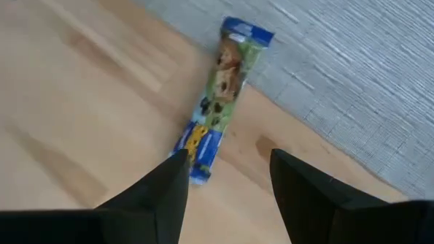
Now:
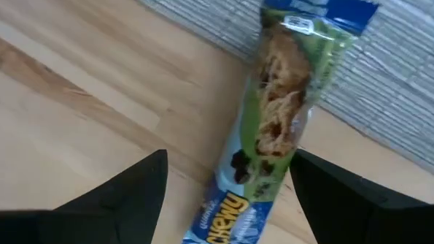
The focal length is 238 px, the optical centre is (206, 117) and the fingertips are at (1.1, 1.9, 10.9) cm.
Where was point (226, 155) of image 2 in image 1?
[198, 101]
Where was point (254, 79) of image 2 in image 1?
[214, 60]
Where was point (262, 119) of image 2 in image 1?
[217, 80]
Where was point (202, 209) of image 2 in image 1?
[180, 134]
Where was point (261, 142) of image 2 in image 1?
[216, 92]
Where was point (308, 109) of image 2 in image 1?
[241, 79]
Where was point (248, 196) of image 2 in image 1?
[208, 124]
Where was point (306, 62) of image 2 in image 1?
[240, 54]
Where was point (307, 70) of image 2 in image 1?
[240, 58]
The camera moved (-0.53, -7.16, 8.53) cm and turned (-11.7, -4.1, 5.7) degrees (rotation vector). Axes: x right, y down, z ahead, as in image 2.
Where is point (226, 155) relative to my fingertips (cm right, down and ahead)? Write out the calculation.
Match in image 1: (198, 101)
Lens distortion: small
Without the rotation = (198, 101) rotated by (11.7, 4.1, -5.7) degrees = (211, 51)
Parallax in y = 51 - 155 = -104 px
Pixels from centre = 51 - 117 = -66 px
Depth = (focal length * move down - pixels from centre * move ahead) / parallax = (238 * (-7.16) - (-66) * 8.53) / (-104) = (-1704.08 - (-562.98)) / (-104) = -1141.1 / (-104) = 11.0 cm
Right of the camera = (x - centre x) * depth / focal length = (226 - 206) * 11.0 / 238 = 0.9 cm
Down from the camera = (y - centre y) * depth / focal length = (155 - 117) * 11.0 / 238 = 1.8 cm
Offset = (right, down, depth) - fingertips = (0.9, 1.8, 11.0) - (1.1, 1.9, 10.9) = (-0.2, -0.1, 0.1) cm
Would closing now pinch that exact spot? yes
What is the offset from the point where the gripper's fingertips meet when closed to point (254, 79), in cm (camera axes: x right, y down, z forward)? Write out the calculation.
Match in image 1: (214, 60)
Lens distortion: small
Without the rotation = (214, 60) rotated by (11.7, 4.1, -5.7) degrees = (224, 3)
Parallax in y = 3 - 79 = -76 px
Pixels from centre = 3 - 117 = -114 px
Depth = (focal length * move down - pixels from centre * move ahead) / parallax = (238 * (-7.16) - (-114) * 8.53) / (-76) = (-1704.08 - (-972.42)) / (-76) = -731.66 / (-76) = 9.6 cm
Right of the camera = (x - centre x) * depth / focal length = (254 - 206) * 9.6 / 238 = 1.9 cm
Down from the camera = (y - centre y) * depth / focal length = (79 - 117) * 9.6 / 238 = -1.5 cm
Offset = (right, down, depth) - fingertips = (1.9, -1.5, 9.6) - (1.1, 1.9, 10.9) = (0.8, -3.4, -1.3) cm
Would closing now pinch that exact spot? no
